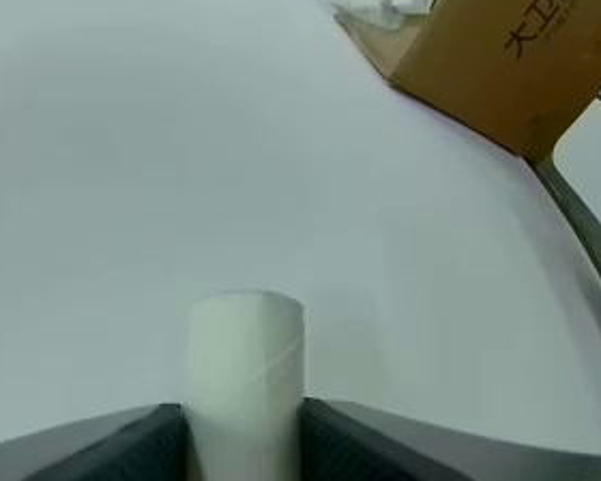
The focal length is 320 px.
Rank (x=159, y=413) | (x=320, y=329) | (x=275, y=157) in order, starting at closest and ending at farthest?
(x=159, y=413), (x=320, y=329), (x=275, y=157)

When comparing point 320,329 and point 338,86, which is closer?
point 320,329

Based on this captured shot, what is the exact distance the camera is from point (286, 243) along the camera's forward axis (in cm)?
27.2

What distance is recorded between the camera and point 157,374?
0.544 ft

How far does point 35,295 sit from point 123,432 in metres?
0.145

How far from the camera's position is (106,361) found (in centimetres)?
15.5

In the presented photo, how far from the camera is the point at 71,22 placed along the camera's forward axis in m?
0.344

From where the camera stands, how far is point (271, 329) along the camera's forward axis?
0.099m

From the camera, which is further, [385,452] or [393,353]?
[393,353]

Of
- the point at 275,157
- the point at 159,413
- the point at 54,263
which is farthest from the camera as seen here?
the point at 275,157

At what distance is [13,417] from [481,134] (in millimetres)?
1043

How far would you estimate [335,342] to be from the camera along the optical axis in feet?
0.786

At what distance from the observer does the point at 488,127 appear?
2.681 feet

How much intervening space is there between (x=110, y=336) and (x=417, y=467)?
173 millimetres

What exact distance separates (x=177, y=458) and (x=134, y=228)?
170 millimetres

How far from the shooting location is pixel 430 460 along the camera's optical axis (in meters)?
0.058

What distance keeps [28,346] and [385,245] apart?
314 millimetres

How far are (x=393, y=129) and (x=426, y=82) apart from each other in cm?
27.7

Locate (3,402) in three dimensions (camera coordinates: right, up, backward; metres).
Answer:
(-0.151, -0.087, -0.115)

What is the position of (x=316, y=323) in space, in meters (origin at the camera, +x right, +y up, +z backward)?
(0.013, -0.062, -0.241)

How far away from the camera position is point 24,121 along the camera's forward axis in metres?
0.216

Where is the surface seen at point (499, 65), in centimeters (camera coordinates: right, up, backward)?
(48.6, 41.2, -68.1)
